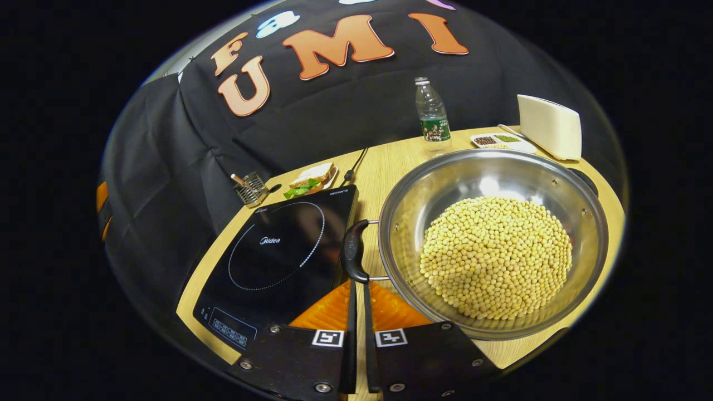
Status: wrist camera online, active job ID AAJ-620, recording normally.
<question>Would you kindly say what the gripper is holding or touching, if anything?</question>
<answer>The gripper appears to be holding nothing, with its jaws close to the black handle of the metal pan.</answer>
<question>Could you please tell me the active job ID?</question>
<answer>The active job ID is AAJ-620.</answer>
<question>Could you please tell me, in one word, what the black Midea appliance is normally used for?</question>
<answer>Cooking</answer>
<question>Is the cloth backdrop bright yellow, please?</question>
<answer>No, it is black.</answer>
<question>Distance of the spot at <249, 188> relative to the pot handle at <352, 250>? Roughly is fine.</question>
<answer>About 48 cm.</answer>
